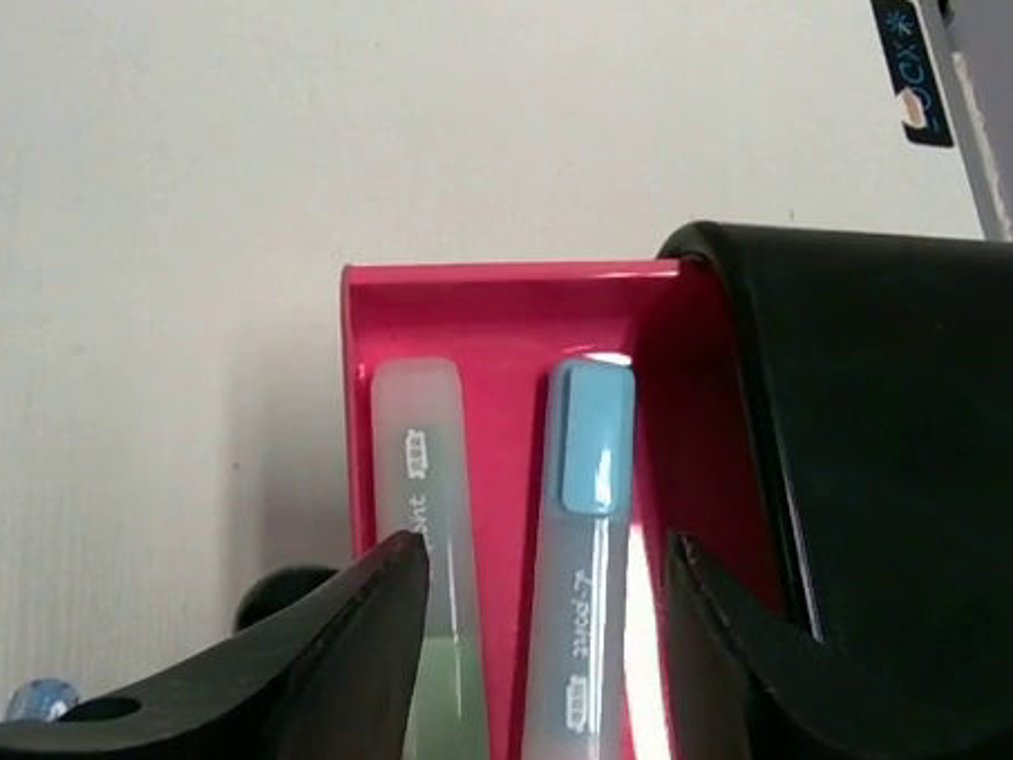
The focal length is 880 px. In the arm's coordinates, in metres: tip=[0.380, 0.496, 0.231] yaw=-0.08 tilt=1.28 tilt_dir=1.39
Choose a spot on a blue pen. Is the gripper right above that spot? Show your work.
Blue pen: at (575, 629)
Going straight down, the gripper lands at: (468, 622)
Offset right in the picture ~ 0.026 m
Offset up in the picture ~ 0.000 m
Picture right, in the arm's axes = (cos(yaw), sin(yaw)) = (cos(-0.08), sin(-0.08)) = (0.997, -0.080)
Picture up, in the arm's axes = (-sin(yaw), cos(yaw)) = (0.080, 0.997)
Move = offset right * picture right + offset up * picture up = 0.026 * (0.997, -0.080) + 0.000 * (0.080, 0.997) = (0.026, -0.002) m
Target = tip + move = (0.380, 0.496) + (0.026, -0.002) = (0.406, 0.494) m
Length of the move = sqrt(0.026**2 + (-0.002)**2) = 0.026 m
Lined up (within 0.02 m)? 0.026 >= 0.02, so no
